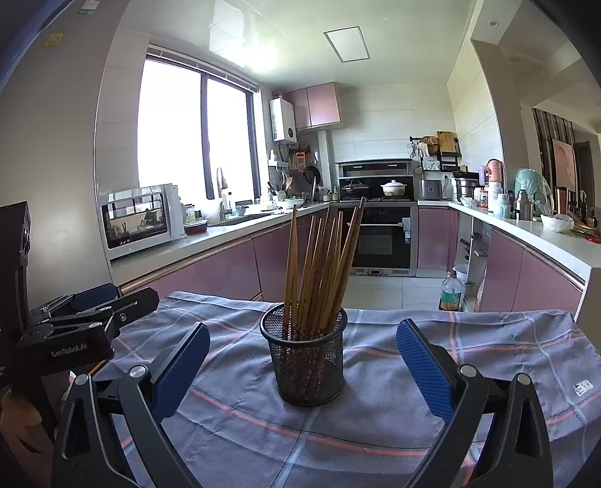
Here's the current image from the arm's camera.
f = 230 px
**Question:** Tell me the distance from the viewpoint to the spot at pixel (408,256). I need it in m. Answer in a sentence.
**Answer:** The distance between the lens and the spot at pixel (408,256) is 2.20 m.

**Question:** Find the depth of the spot at pixel (429,225). I need it in m. Answer in a sentence.
**Answer:** The camera sees the spot at pixel (429,225) at a depth of 2.00 m.

**Question:** So how far away from us is the spot at pixel (438,255) in this picture (m)? Answer in a sentence.
**Answer:** The image puts the spot at pixel (438,255) at a depth of 2.05 m.

